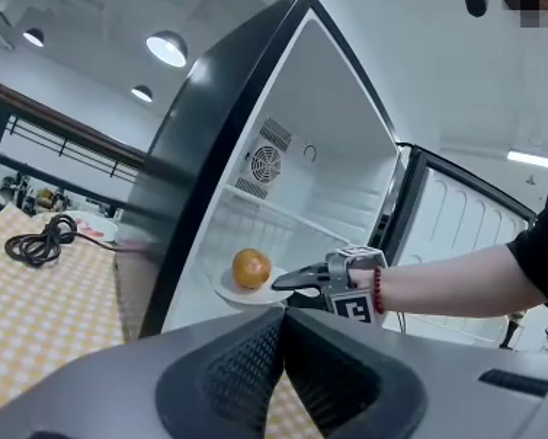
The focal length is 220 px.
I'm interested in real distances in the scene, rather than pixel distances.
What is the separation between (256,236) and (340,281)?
273mm

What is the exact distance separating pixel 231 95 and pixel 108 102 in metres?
4.945

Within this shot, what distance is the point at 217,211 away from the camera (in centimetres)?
45.4

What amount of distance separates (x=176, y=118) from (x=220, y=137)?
0.213 meters

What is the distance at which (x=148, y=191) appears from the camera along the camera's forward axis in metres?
0.315

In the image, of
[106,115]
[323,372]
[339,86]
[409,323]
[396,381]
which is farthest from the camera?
[106,115]

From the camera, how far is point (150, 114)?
390.7 cm

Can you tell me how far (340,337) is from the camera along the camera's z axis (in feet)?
0.259

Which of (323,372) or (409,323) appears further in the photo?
(409,323)

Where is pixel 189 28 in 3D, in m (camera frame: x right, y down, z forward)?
(-1.263, -2.755, 2.404)

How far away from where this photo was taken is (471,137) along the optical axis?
2.920 metres

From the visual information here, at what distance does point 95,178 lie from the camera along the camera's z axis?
14.402ft

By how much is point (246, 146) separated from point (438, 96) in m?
3.771

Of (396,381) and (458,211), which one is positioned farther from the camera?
(458,211)

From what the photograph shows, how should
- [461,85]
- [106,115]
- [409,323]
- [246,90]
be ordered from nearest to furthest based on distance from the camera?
[246,90] < [409,323] < [461,85] < [106,115]

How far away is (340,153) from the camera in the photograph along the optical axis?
0.550 m

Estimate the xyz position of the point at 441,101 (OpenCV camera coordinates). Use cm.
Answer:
(263.3, -181.6, 262.3)

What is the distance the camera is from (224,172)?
0.206m

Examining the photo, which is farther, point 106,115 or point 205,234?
point 106,115

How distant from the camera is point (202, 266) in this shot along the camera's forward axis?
17.76 inches

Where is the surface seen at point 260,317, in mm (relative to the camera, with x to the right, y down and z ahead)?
(-6, 46, 99)

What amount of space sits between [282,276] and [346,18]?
188.9cm

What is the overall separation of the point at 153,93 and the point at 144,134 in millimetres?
878
